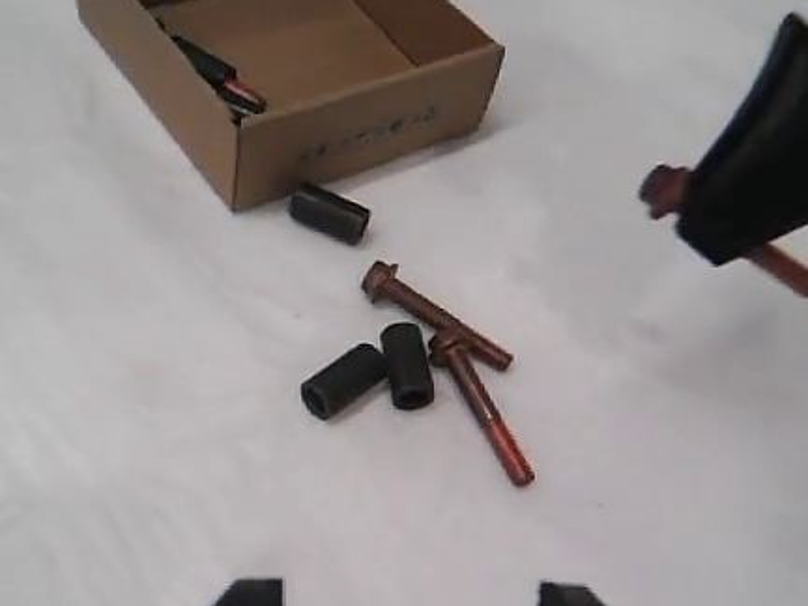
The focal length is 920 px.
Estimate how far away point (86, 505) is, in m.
0.330
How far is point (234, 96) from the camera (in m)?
0.442
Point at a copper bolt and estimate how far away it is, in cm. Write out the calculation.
Position in the image: (447, 348)
Edges: (440, 331), (517, 485)
Apparent span = √((517 - 440)² + (485 - 331)²) = 172 px
Actual span ≈ 7.2 cm
Distance from the camera = focal length · actual span / apparent span = 920 · 7.2 / 172 = 38.5 cm
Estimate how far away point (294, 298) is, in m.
0.401
